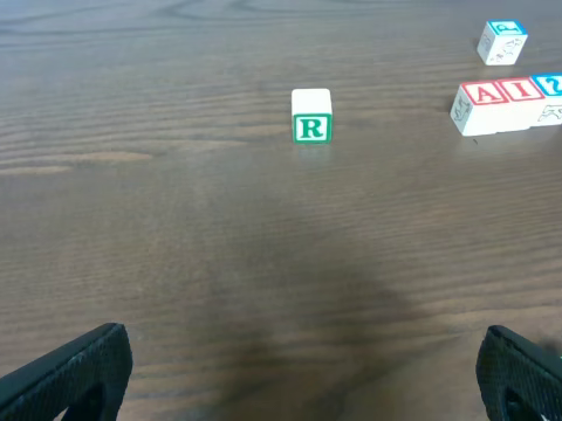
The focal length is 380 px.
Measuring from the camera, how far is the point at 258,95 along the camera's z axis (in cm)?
34.7

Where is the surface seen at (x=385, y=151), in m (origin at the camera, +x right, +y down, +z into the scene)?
(0.082, -0.046, 0.294)

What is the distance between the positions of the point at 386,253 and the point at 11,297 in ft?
0.758

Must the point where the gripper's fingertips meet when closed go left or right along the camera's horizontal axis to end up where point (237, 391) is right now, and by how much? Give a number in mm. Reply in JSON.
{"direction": "left", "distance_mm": 26}

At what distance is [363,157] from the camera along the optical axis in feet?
0.956

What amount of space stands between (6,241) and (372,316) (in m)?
0.244

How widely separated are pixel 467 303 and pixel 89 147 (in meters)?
0.300

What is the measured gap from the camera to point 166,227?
261mm

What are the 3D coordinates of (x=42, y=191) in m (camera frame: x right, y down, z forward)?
(-0.175, -0.014, 0.288)

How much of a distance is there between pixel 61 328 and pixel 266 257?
123 mm

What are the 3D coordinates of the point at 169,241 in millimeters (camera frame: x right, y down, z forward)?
(-73, 20, 254)

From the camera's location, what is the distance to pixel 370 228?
0.250 m

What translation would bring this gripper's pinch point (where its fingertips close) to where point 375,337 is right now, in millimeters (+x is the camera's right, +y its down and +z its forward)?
(48, 36, 111)

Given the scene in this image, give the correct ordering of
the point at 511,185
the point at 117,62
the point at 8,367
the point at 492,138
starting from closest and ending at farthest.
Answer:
the point at 8,367, the point at 511,185, the point at 492,138, the point at 117,62

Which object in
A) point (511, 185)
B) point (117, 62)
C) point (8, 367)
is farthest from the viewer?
point (117, 62)

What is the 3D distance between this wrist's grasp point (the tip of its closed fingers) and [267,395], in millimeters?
115

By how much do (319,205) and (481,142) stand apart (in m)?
0.146

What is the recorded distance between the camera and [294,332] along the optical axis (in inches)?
8.31

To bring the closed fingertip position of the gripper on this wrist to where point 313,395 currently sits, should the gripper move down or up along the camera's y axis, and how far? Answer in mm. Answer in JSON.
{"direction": "down", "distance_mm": 60}

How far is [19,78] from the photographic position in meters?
0.383

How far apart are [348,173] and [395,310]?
109mm

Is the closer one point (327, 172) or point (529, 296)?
point (529, 296)

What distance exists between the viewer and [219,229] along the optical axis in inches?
10.11

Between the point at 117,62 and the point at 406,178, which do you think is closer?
the point at 406,178

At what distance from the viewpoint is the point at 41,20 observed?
18.10 inches

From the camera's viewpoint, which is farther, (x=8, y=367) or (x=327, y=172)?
(x=327, y=172)

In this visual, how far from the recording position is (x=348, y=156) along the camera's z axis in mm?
293
